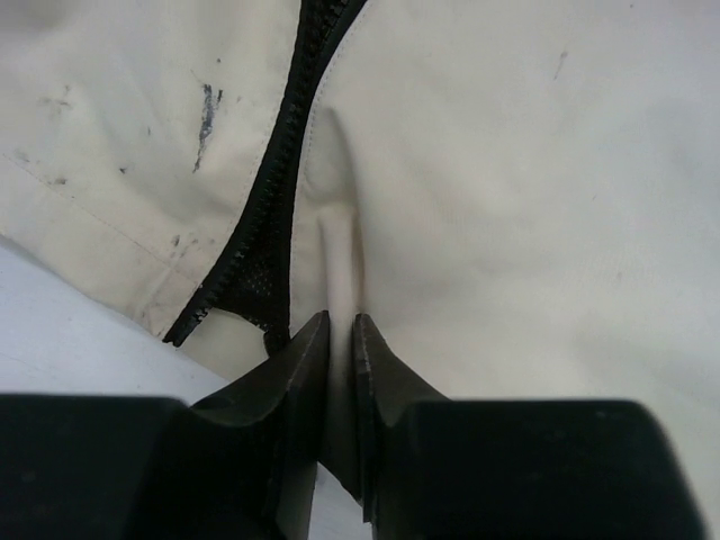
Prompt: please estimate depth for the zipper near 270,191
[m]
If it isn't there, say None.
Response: 0.14

